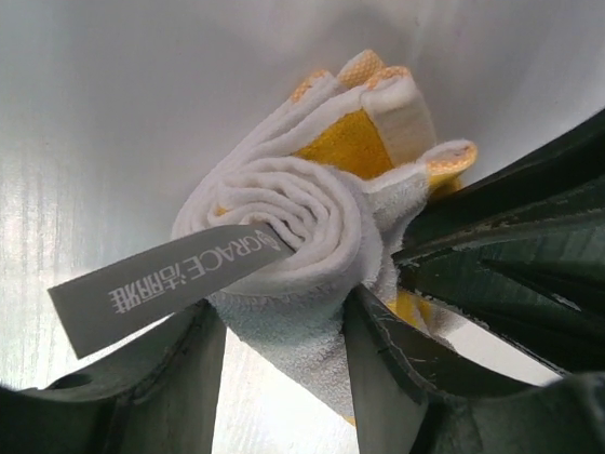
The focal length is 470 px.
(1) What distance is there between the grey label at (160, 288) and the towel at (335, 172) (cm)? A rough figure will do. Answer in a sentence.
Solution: The estimated distance from the towel at (335, 172) to the grey label at (160, 288) is 6 cm.
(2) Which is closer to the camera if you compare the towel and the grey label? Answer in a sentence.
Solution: From the camera's viewpoint, the closer of the towel and the grey label is the grey label.
